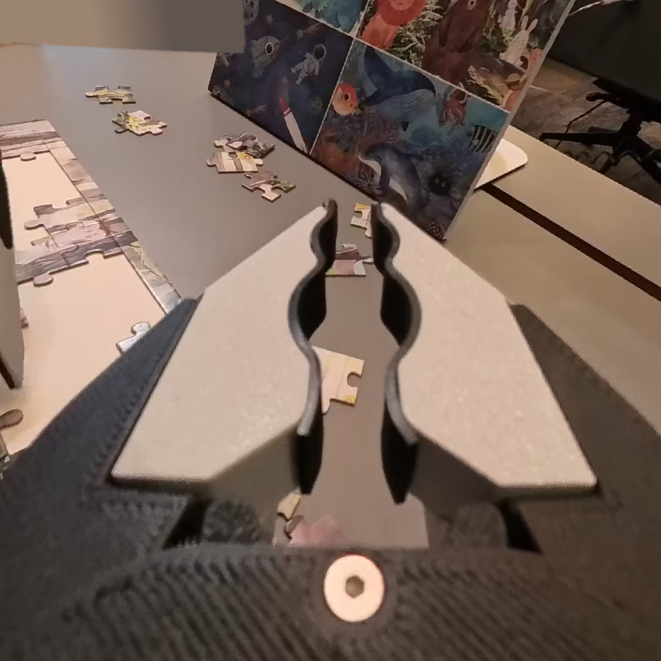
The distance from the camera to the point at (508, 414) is 7.4 cm.
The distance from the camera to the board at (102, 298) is 29.3 cm.
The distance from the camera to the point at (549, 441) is 7.1 cm.
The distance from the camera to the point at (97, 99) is 44.0 cm.
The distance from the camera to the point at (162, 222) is 34.5 cm.
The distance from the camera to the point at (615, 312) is 36.9 cm.
